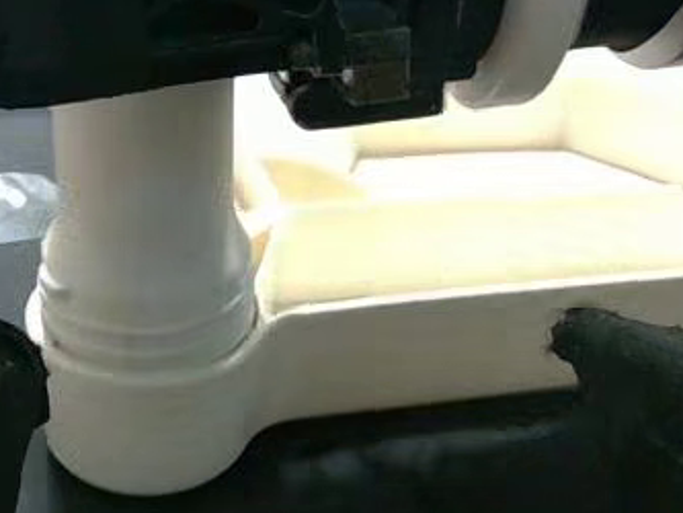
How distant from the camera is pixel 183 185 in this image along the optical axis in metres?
0.170

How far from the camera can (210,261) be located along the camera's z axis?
183 millimetres

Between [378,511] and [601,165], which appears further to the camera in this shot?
[601,165]

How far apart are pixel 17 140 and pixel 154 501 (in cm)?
22.0

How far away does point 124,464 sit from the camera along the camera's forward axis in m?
0.190

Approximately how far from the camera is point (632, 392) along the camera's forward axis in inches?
3.52

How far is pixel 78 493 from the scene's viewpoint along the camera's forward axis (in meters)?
0.191

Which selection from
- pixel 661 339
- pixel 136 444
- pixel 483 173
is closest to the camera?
pixel 661 339

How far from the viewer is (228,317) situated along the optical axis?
0.190m

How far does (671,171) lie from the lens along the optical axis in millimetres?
374

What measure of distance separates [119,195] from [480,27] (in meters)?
0.081

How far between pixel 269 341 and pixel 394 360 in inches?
1.43

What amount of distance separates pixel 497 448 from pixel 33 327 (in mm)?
123

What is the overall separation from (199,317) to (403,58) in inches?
3.45

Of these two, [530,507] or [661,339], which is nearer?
[661,339]

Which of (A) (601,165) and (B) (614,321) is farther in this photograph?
(A) (601,165)

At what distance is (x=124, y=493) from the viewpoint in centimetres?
19.4

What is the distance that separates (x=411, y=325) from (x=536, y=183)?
19.6 centimetres

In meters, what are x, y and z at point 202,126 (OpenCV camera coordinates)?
(-0.028, -0.026, 0.165)

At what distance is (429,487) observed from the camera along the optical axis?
21.2 cm

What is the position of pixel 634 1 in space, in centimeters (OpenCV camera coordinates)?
(4.6, -4.1, 13.8)

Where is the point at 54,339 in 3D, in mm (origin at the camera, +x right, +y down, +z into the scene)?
(-67, 19, 188)

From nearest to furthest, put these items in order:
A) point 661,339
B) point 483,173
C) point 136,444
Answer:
point 661,339
point 136,444
point 483,173
